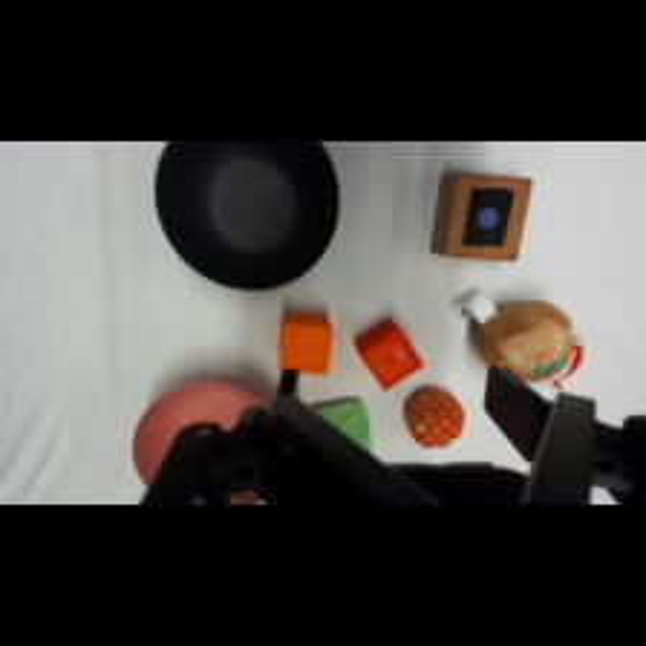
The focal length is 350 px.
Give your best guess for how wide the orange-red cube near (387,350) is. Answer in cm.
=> approx. 5.0 centimeters
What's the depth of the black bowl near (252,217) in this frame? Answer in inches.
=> approx. 15.6 inches
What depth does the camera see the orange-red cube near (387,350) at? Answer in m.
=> approx. 0.400 meters
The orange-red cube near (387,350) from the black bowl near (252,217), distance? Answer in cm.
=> approx. 21.6 centimeters
